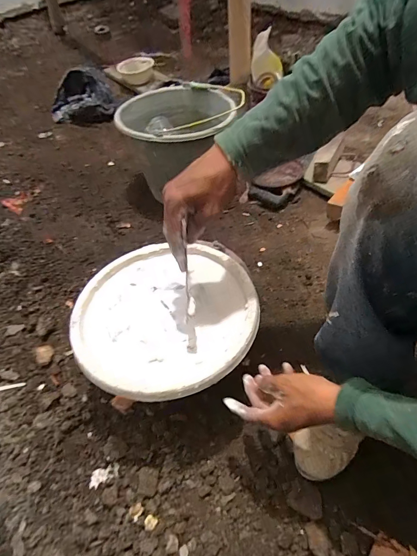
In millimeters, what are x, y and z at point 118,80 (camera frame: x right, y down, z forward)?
(-394, -863, 1588)

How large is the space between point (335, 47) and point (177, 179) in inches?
8.59

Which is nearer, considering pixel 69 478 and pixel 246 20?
pixel 69 478

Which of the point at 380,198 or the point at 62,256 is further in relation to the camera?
the point at 62,256

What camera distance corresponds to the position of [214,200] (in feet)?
1.40

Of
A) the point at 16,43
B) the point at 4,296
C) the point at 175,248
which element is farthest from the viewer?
the point at 16,43

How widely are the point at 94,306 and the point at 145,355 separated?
0.13 m

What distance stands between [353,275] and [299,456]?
13.04 inches

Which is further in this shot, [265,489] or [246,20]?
[246,20]

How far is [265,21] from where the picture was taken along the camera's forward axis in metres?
1.66

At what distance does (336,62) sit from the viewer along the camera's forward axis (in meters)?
0.38

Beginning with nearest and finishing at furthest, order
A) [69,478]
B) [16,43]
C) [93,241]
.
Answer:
[69,478] → [93,241] → [16,43]

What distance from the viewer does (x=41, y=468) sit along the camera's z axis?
0.56 metres

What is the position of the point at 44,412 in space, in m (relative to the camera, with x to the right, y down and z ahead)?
(-0.307, 0.257, 0.612)

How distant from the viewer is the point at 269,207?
0.94m

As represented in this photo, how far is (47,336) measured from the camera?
2.382ft

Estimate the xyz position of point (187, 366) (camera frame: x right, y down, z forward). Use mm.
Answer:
(-29, 130, 468)

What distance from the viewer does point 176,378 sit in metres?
0.45

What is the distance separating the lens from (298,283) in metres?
0.76

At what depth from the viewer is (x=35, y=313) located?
2.560 ft

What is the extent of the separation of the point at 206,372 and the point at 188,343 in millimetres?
63

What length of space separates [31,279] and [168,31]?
169.0 centimetres

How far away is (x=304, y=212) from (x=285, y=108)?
0.55 meters
